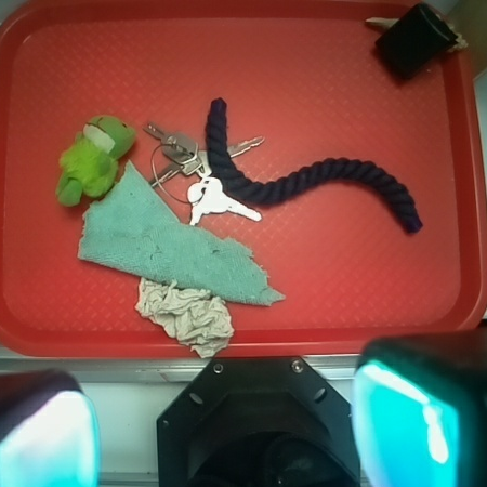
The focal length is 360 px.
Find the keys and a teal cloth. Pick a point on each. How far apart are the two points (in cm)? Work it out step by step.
Keys: at (201, 183), depth ≈ 27.9 cm
Teal cloth: at (169, 246), depth ≈ 26.8 cm
Gap in the image plane ≈ 5.5 cm
Depth gap = 27.9 - 26.8 = 1.1 cm
Total distance = √(gap in the image plane² + depth gap²) = √(5.5² + 1.1²) = 5.6 cm
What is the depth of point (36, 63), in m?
0.29
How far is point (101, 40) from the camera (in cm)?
28.9
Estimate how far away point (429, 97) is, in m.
0.30
